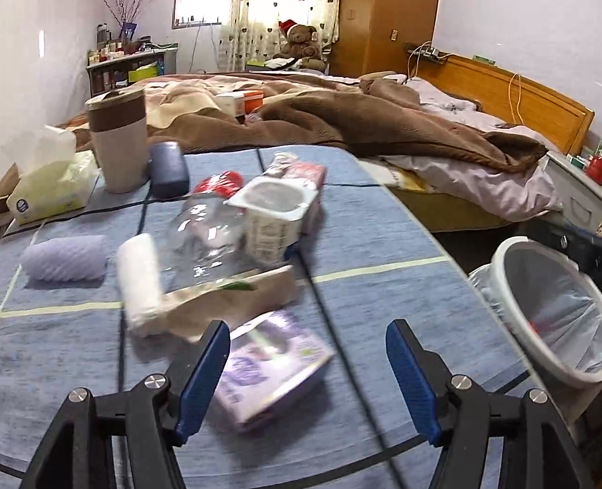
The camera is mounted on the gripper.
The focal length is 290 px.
<question>Along the viewing direction, how far away is the spot at pixel x=453, y=203 in cm? Round it. Format: JSON</question>
<answer>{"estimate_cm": 73}</answer>
<question>In this picture, how far from the camera is the spot at pixel x=173, y=353 in cm? Round it. Format: JSON</question>
<answer>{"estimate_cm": 18}</answer>
<question>How far back from the lens is the spot at pixel x=360, y=64 in cm? Round it. Format: JSON</question>
<answer>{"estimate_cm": 181}</answer>
